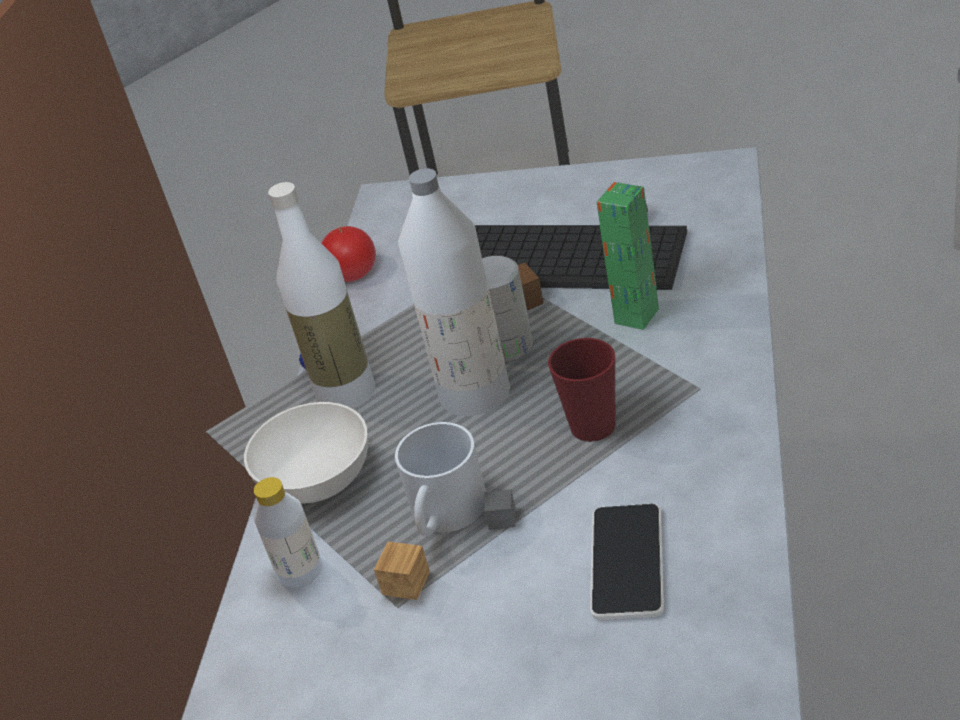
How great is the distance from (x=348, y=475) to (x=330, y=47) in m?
3.42

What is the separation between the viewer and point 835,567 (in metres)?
2.53

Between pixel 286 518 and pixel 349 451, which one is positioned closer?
pixel 286 518

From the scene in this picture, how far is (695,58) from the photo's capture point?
13.628 feet

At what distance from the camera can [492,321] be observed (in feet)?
5.16

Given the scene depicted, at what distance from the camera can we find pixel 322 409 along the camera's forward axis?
160.9 centimetres

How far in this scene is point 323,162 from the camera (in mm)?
4070

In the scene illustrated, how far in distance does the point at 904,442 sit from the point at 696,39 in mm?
1916

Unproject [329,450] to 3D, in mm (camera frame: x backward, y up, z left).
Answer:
(-1612, -108, 179)

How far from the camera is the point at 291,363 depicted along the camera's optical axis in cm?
332.1

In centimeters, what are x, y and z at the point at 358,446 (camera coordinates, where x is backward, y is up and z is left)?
(-158.5, -10.1, 14.2)

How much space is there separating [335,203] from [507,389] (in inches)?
91.66

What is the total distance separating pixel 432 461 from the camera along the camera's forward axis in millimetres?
1527

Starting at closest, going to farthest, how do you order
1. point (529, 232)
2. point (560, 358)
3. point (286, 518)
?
point (286, 518) < point (560, 358) < point (529, 232)

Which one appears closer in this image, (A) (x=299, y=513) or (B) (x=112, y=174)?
(A) (x=299, y=513)

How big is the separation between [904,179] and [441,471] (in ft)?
7.55

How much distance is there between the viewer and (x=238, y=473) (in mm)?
2393
